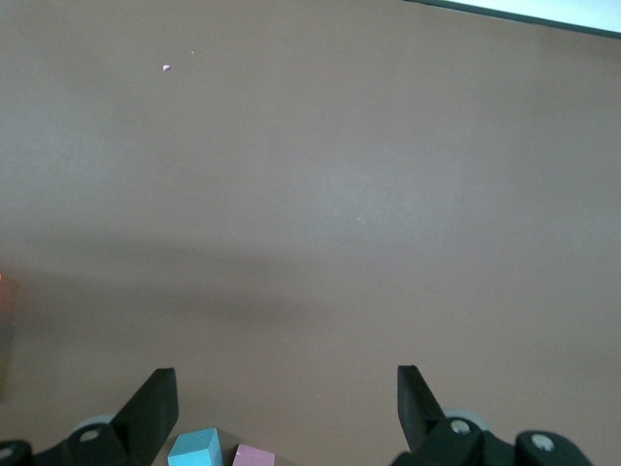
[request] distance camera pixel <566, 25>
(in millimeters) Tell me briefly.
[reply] Close to 569 millimetres.
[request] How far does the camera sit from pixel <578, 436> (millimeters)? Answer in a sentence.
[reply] Its depth is about 596 millimetres.
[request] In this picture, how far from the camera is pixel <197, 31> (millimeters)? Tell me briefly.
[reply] Depth: 561 millimetres.
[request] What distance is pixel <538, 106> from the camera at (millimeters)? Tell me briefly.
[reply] 575 millimetres.
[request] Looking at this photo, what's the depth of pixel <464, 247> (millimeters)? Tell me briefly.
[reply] Looks like 582 millimetres.
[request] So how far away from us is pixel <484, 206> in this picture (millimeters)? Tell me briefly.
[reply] Estimated at 580 millimetres.
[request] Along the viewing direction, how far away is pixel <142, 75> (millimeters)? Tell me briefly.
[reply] Somewhere near 562 millimetres.
